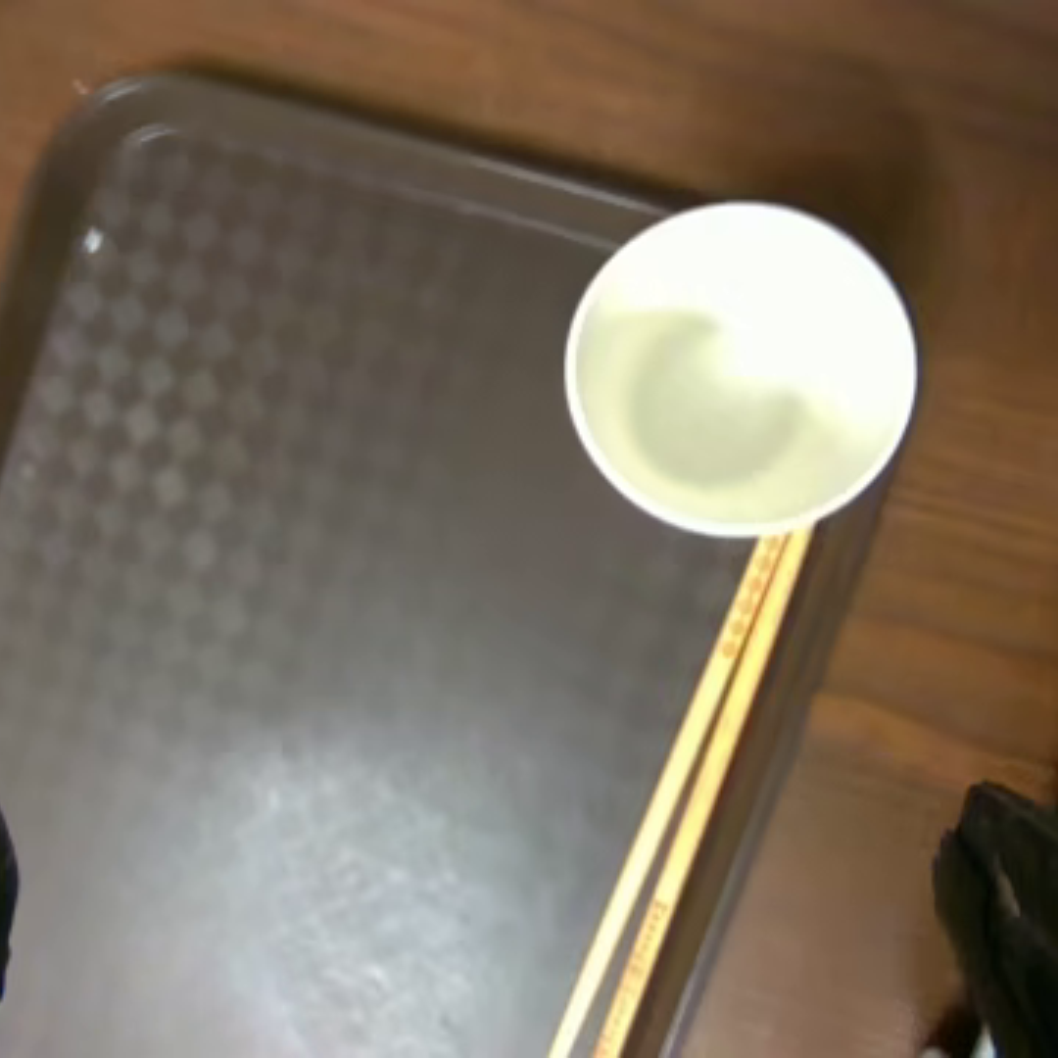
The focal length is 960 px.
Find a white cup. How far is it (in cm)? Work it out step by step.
Position in the image: (742, 336)
Opposite edges: (565, 370), (915, 370)
Size in pixels = 915 − 565 = 350 px
Real size ≈ 7.8 cm
Distance from the camera = focal length × real size / size in pixels = 960 × 7.8 / 350 = 21.4 cm
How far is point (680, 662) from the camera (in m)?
0.303
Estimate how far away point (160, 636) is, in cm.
33.9
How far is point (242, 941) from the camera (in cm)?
33.5
